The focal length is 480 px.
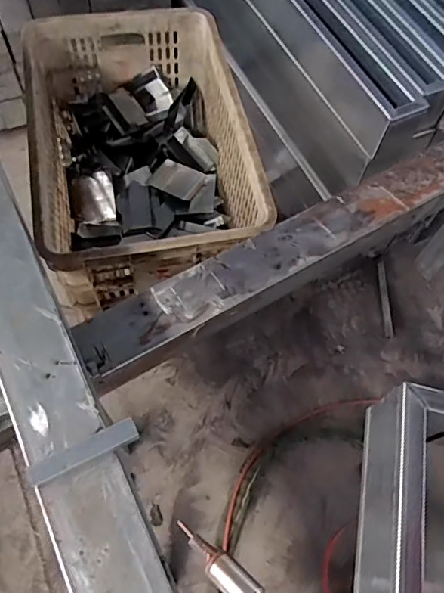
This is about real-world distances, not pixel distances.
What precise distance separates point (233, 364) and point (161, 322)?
669mm

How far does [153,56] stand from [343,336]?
847mm

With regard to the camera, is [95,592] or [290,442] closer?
[95,592]

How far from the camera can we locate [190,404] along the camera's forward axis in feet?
4.01

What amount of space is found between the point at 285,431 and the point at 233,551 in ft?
0.98

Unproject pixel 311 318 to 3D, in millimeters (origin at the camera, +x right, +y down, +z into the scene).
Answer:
(252, 63, 1349)

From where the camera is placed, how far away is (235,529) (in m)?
1.09

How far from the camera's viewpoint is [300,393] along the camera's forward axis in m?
1.24

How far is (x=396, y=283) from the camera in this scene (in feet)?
4.73

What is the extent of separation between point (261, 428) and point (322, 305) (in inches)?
15.60

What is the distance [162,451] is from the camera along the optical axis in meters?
1.18

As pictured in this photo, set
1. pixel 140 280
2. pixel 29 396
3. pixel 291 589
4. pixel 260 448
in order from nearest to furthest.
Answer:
pixel 29 396 → pixel 140 280 → pixel 291 589 → pixel 260 448

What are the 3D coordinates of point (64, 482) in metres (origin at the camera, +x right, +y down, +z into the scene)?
(-0.148, 0.175, 0.447)

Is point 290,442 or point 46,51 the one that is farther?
point 290,442

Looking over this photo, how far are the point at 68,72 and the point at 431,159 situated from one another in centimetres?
69.9

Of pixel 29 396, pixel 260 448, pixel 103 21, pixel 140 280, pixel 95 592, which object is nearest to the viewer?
pixel 95 592

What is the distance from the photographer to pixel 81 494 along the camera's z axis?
1.463 ft

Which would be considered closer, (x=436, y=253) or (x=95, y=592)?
(x=95, y=592)

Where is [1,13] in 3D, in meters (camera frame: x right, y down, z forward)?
(-0.547, -0.699, 1.191)

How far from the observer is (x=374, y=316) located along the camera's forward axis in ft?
4.50

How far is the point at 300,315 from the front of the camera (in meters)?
1.34

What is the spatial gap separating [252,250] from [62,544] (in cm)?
43.1

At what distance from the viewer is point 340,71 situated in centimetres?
88.7
